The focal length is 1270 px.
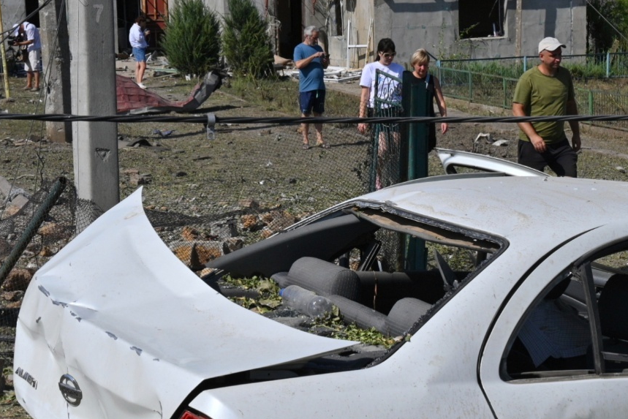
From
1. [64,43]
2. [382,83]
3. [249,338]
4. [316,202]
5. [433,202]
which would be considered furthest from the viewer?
[64,43]

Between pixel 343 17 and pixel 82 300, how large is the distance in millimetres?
28666

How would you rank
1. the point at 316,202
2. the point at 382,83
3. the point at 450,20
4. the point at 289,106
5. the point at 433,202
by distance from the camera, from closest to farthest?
1. the point at 433,202
2. the point at 316,202
3. the point at 382,83
4. the point at 289,106
5. the point at 450,20

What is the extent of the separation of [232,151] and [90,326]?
1355cm

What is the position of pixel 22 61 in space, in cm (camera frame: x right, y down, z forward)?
(-721, -367, 3166)

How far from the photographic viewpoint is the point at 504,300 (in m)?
3.55

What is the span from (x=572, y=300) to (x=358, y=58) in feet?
87.8

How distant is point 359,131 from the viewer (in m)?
15.7

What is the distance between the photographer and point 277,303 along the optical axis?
447cm

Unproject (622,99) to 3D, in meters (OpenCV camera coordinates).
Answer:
(5.54, -1.97, 22.56)

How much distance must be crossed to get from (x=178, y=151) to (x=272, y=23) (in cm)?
1716

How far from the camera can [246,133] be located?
2011 centimetres

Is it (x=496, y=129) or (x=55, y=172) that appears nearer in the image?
(x=55, y=172)

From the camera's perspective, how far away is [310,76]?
60.1 ft

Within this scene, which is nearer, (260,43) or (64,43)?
(64,43)

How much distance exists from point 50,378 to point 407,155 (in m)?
4.76

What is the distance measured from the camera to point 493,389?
344 centimetres

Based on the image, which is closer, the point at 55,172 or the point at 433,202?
the point at 433,202

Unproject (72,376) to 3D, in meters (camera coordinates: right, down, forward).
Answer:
(-0.71, 0.49, 3.75)

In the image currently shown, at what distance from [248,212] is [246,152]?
23.5 feet

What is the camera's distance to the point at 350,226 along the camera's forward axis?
16.1 feet

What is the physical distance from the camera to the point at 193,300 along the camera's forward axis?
3.88 m

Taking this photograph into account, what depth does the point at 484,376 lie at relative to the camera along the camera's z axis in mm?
3445
